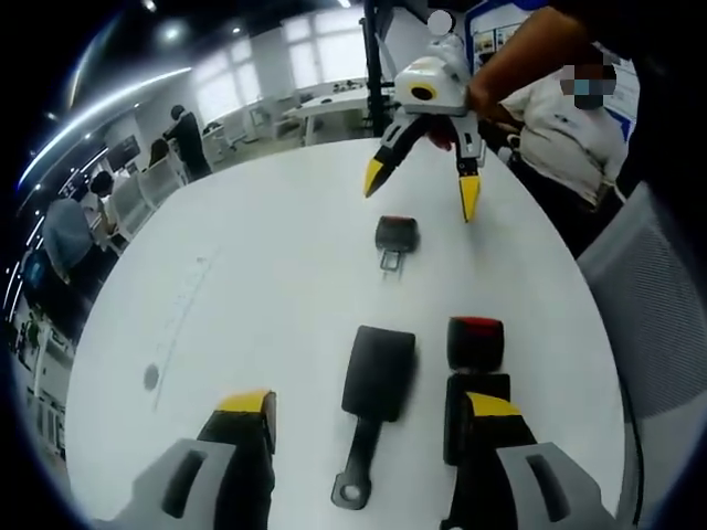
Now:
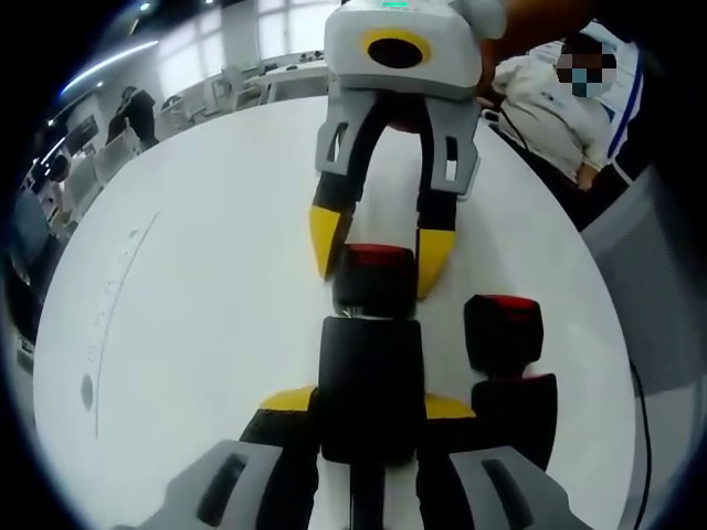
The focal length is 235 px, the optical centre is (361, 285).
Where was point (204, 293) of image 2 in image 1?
[270, 305]
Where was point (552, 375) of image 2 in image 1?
[509, 377]
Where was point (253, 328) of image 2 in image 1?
[305, 330]
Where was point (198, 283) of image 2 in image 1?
[265, 298]
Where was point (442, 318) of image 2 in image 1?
[433, 331]
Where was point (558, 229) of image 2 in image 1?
[556, 259]
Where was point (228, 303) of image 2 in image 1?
[287, 313]
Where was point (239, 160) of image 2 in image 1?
[292, 202]
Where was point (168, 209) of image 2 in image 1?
[234, 238]
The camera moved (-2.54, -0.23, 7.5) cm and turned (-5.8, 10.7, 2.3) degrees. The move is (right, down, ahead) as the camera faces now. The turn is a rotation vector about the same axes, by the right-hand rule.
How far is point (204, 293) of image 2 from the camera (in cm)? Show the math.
Same point in image 1: (270, 305)
Lens distortion: too large to triangulate
Depth by eye: about 15.2 cm
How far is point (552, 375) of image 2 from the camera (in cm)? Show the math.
Same point in image 1: (509, 377)
Lens distortion: too large to triangulate
Depth by eye: about 9.7 cm
